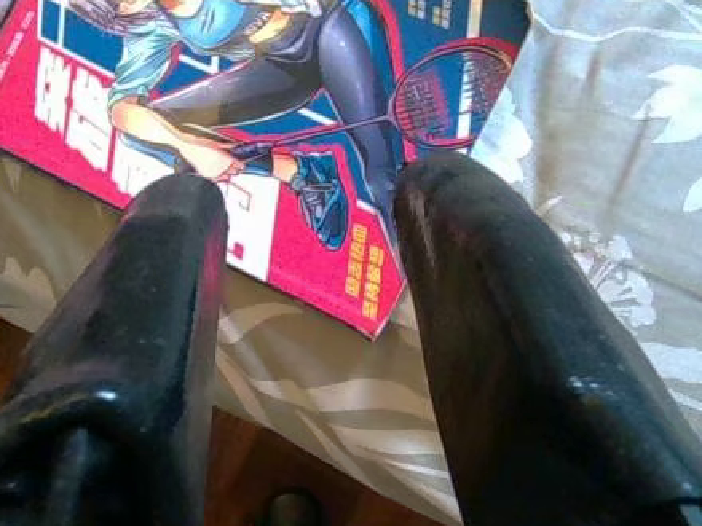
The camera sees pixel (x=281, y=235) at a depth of 25.9 cm.
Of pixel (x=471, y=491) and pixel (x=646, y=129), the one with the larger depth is pixel (x=646, y=129).
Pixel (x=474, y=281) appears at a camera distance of 7.2 cm.
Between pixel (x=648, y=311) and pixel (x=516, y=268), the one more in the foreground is pixel (x=516, y=268).
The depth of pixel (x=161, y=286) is 6.7 cm.
